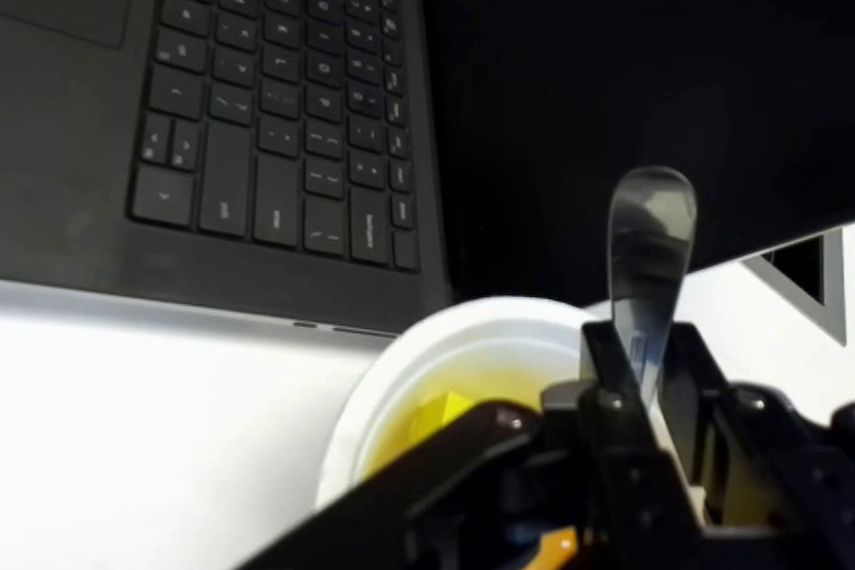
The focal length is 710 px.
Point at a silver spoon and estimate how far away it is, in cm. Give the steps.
Position in the image: (655, 195)
Edge pixels: (609, 281), (680, 289)
Apparent size = √((680 − 609)² + (289 − 281)²) = 71 px
Physical size ≈ 1.6 cm
Distance from the camera = focal length × physical size ÷ apparent size = 710 × 1.6 ÷ 71 = 16.0 cm
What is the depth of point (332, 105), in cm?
30.1
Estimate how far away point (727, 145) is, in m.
0.259
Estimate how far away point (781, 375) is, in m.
0.426
